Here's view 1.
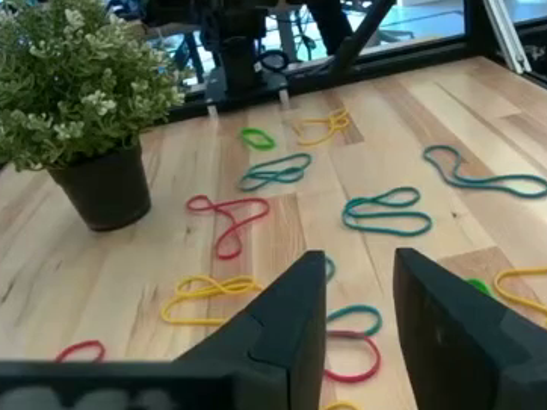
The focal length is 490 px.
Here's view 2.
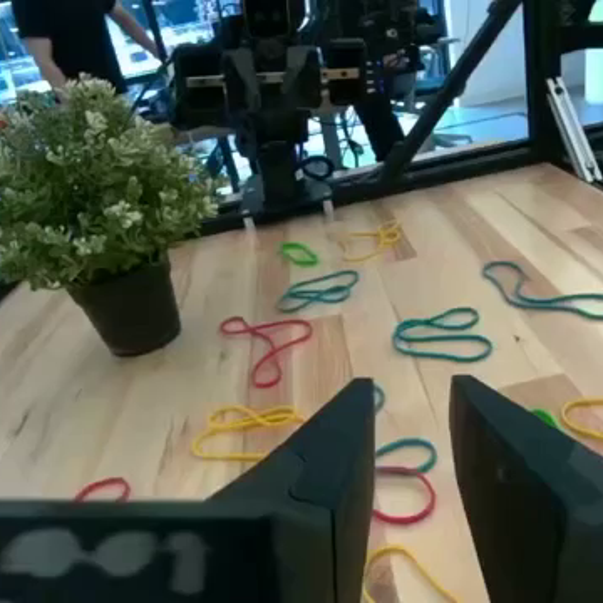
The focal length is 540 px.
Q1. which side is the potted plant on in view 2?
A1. left

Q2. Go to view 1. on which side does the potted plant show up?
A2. left

